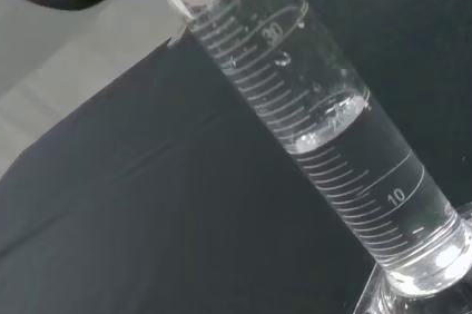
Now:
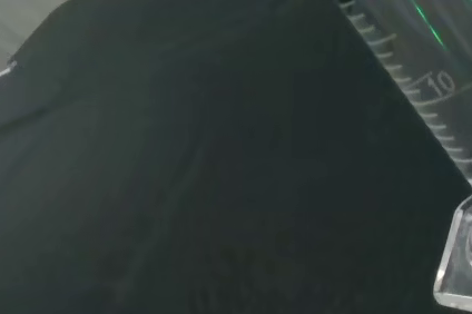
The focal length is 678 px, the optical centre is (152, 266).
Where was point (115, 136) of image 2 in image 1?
[74, 266]
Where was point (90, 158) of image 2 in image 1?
[52, 292]
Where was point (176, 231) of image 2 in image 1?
out of view
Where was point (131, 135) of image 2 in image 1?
[89, 263]
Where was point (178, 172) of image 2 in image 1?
[132, 293]
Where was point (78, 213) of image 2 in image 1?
out of view
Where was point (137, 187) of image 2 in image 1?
out of view
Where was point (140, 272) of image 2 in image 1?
out of view
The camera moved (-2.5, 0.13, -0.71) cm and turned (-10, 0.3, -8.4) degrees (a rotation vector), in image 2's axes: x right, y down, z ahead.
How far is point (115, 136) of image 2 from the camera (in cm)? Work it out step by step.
In image 1: (74, 266)
Lens distortion: small
Without the rotation = (74, 266) rotated by (10, -0.3, 8.4) degrees = (79, 135)
Parallax in x = 79 - 115 = -36 px
Pixels from centre = 79 - 152 = -73 px
Depth = (focal length * move right - pixels from centre * move ahead) / parallax = (678 * (-2.5) - (-73) * (-0.71)) / (-36) = (-1695 - 51.83) / (-36) = -1746.83 / (-36) = 48.5 cm
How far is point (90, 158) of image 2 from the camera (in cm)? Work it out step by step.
In image 1: (52, 292)
Lens distortion: small
Without the rotation = (52, 292) rotated by (10, -0.3, 8.4) degrees = (53, 158)
Parallax in x = 53 - 90 = -37 px
Pixels from centre = 53 - 152 = -99 px
Depth = (focal length * move right - pixels from centre * move ahead) / parallax = (678 * (-2.5) - (-99) * (-0.71)) / (-37) = (-1695 - 70.29) / (-37) = -1765.29 / (-37) = 47.7 cm
